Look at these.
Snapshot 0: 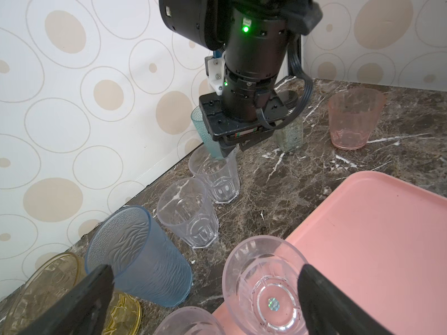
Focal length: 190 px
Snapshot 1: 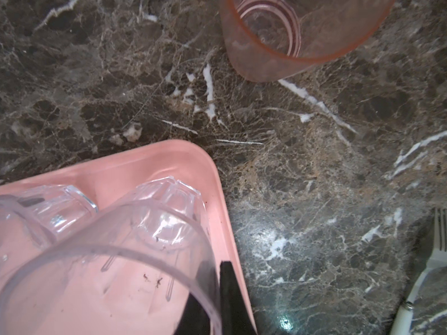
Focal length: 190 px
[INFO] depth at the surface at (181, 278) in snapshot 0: 254 mm
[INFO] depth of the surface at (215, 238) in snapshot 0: 325 mm
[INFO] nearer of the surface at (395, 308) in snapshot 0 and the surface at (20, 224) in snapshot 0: the surface at (395, 308) in snapshot 0
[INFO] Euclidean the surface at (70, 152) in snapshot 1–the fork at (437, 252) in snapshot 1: 334 mm
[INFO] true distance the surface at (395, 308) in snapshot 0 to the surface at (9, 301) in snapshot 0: 662 mm
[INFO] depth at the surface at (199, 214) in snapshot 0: 262 mm
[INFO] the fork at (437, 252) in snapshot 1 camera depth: 178 mm
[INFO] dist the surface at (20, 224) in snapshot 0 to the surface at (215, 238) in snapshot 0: 422 mm
